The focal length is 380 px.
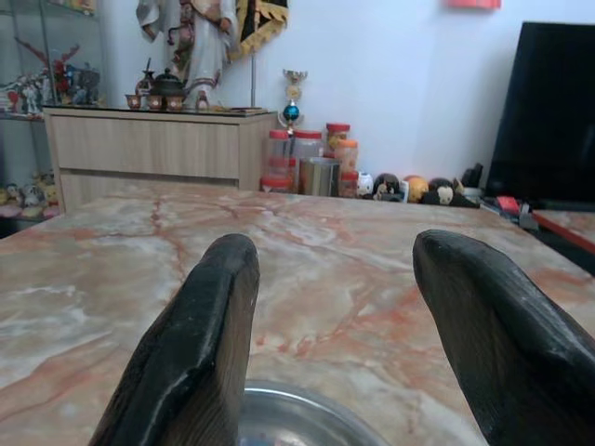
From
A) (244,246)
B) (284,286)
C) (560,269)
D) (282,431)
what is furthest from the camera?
(560,269)

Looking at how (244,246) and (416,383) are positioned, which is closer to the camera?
(244,246)

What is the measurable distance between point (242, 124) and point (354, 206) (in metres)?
0.392

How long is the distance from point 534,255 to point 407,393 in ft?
1.464

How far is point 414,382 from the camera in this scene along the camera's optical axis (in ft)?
1.048

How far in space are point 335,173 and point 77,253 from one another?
894mm

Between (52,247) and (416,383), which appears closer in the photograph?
(416,383)

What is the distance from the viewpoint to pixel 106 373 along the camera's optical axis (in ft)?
1.020

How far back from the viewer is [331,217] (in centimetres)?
75.0

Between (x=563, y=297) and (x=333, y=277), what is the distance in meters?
0.301

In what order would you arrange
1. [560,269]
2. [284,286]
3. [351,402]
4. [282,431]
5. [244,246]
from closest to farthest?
[244,246] < [282,431] < [351,402] < [284,286] < [560,269]

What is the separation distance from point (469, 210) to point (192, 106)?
0.780 meters

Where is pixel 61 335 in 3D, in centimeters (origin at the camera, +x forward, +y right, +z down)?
(35.2, -21.9, 11.0)

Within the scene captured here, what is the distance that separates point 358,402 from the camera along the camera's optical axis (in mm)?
294

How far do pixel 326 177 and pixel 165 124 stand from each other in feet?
1.742

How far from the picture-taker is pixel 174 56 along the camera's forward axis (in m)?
1.178

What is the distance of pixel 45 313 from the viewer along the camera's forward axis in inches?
15.14

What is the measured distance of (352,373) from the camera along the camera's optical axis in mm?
326

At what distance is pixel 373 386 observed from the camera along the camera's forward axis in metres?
0.313

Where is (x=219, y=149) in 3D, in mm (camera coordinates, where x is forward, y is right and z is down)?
(1019, -206, -188)

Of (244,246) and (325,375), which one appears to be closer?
(244,246)

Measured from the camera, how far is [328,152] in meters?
1.429

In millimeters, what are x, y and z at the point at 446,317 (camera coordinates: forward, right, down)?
(86, 35, 23)
